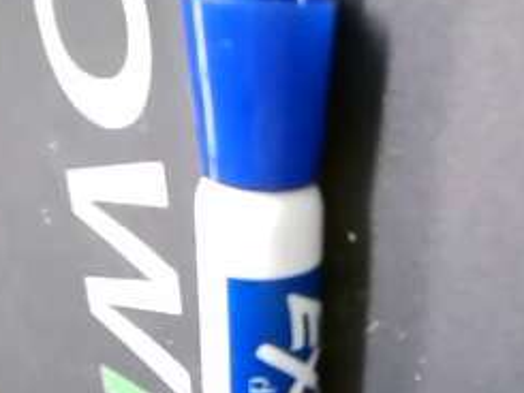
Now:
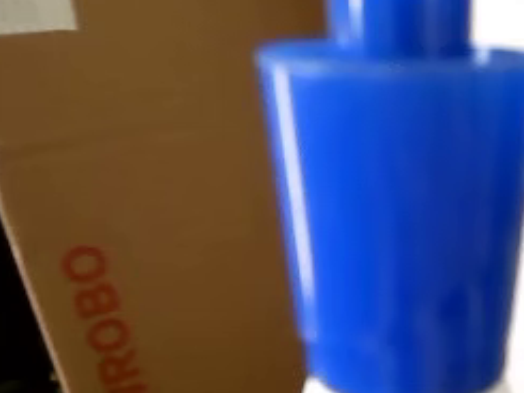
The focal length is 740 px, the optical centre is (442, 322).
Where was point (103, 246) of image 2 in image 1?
out of view
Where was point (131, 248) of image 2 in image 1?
out of view
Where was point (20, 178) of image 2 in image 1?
out of view
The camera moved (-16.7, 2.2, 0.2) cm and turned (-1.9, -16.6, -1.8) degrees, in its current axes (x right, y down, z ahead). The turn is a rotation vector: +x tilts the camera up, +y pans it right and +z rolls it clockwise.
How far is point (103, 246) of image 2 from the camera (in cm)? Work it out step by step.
Match in image 1: out of view, so can't triangulate
Depth ≈ 40.7 cm
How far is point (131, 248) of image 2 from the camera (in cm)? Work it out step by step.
Match in image 1: out of view, so can't triangulate
Depth ≈ 41.6 cm
